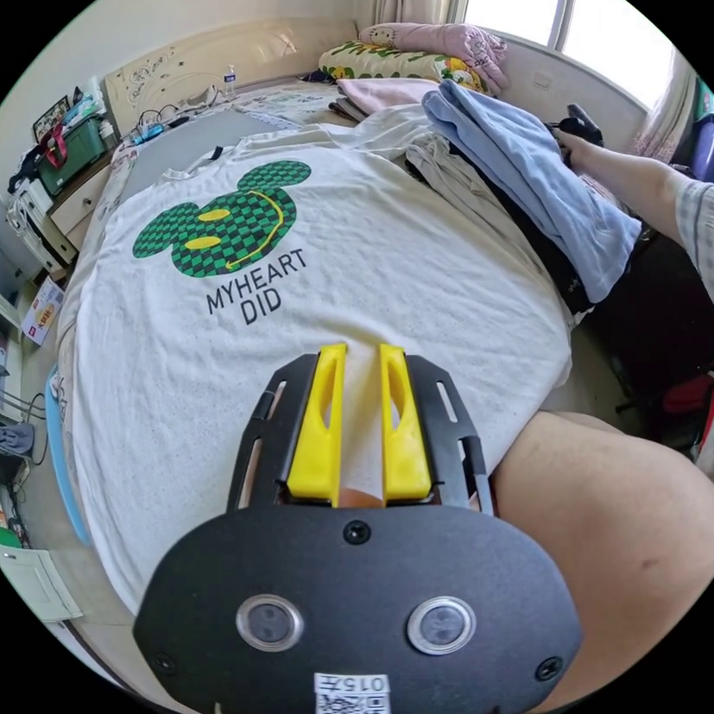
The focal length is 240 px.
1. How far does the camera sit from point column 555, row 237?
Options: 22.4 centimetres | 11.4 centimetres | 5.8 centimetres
22.4 centimetres
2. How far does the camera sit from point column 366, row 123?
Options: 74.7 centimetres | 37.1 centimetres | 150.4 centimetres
37.1 centimetres
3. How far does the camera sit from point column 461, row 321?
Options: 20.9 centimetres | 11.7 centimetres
20.9 centimetres
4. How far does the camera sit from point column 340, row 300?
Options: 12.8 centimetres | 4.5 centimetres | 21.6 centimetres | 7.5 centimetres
21.6 centimetres
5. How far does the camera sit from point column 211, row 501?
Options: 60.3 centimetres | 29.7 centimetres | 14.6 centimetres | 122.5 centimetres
14.6 centimetres
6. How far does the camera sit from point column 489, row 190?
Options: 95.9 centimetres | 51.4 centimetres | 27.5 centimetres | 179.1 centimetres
27.5 centimetres
